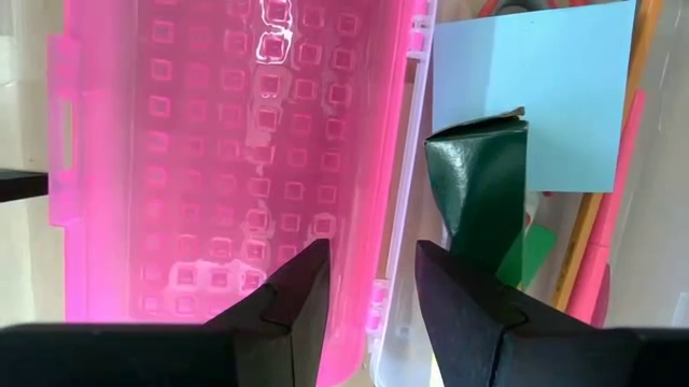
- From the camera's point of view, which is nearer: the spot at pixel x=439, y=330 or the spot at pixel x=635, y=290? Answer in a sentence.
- The spot at pixel x=439, y=330 and the spot at pixel x=635, y=290 differ in depth, and the closer of them is the spot at pixel x=439, y=330.
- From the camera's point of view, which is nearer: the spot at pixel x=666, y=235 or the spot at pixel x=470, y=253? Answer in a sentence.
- The spot at pixel x=666, y=235 and the spot at pixel x=470, y=253 differ in depth, and the closer of them is the spot at pixel x=470, y=253.
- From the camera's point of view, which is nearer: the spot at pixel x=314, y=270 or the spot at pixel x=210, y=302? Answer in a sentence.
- The spot at pixel x=314, y=270 and the spot at pixel x=210, y=302 differ in depth, and the closer of them is the spot at pixel x=314, y=270.
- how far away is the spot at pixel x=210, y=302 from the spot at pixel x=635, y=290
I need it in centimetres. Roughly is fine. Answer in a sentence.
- Taking depth into account, the spot at pixel x=635, y=290 and the spot at pixel x=210, y=302 are 23 centimeters apart.
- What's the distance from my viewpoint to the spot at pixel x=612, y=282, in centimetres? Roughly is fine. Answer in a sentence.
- In camera coordinates, the spot at pixel x=612, y=282 has a depth of 19 centimeters.
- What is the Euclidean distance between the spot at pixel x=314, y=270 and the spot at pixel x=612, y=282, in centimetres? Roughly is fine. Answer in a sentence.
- The 3D distance between the spot at pixel x=314, y=270 and the spot at pixel x=612, y=282 comes to 19 centimeters.
